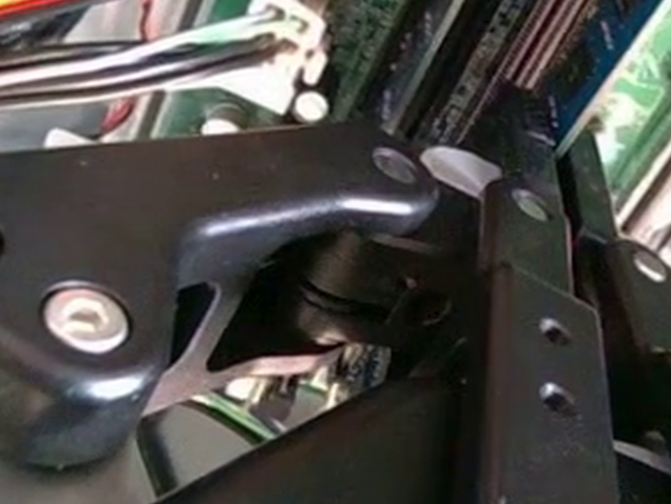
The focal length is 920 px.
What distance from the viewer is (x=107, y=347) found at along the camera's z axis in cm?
7.5

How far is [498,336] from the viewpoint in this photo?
0.301 ft

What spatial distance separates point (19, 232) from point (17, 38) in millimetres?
57

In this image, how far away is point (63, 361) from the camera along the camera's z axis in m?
0.07

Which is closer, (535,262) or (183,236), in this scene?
(183,236)

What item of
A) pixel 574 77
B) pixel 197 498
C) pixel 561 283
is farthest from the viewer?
pixel 574 77

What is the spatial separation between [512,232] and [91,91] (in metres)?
0.06

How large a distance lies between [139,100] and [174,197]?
109mm

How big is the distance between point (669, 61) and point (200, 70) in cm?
9.1

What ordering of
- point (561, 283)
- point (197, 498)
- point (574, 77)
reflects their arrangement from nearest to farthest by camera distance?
1. point (197, 498)
2. point (561, 283)
3. point (574, 77)

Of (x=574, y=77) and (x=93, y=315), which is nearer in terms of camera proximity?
(x=93, y=315)

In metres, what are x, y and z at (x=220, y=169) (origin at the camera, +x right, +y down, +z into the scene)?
(-0.012, -0.009, 0.101)

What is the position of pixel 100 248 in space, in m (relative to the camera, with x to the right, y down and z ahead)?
(-0.020, 0.000, 0.083)

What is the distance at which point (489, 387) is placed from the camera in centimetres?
8.5

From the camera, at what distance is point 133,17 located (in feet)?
0.60

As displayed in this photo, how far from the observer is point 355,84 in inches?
6.90

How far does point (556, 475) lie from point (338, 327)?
44 mm

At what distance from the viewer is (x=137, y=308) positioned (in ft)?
0.26

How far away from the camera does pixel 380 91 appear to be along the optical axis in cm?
17.5

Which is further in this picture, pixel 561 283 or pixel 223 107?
pixel 223 107

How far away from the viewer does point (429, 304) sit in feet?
0.38

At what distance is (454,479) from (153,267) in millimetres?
32

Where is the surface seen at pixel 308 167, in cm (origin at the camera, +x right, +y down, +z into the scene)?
(-0.3, -1.0, 10.8)
